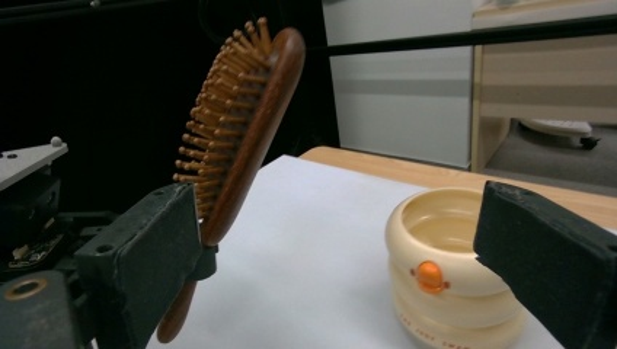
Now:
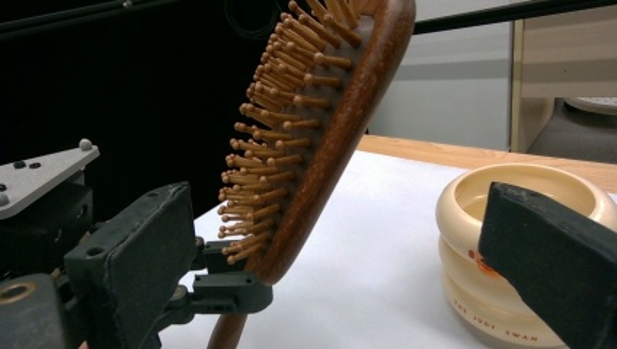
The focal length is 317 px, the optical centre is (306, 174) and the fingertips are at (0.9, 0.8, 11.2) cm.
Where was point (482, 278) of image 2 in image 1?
[424, 295]
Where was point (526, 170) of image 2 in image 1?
[466, 194]
